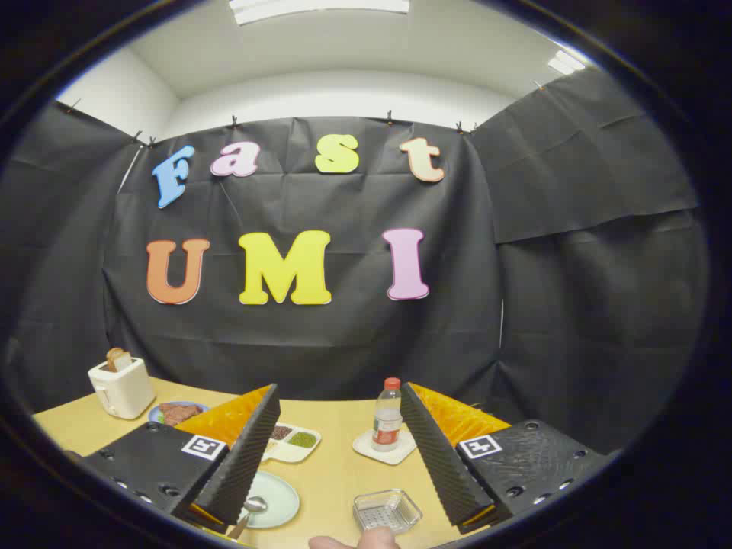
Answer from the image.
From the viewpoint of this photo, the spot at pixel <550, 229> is 66 centimeters away.
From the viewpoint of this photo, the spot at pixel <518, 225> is 81 centimeters away.
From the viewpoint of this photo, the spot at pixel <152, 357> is 67 centimeters away.
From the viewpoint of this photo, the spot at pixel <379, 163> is 94 centimeters away.
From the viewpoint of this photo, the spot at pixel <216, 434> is 7 centimeters away.
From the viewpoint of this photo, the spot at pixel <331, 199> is 91 centimeters away.
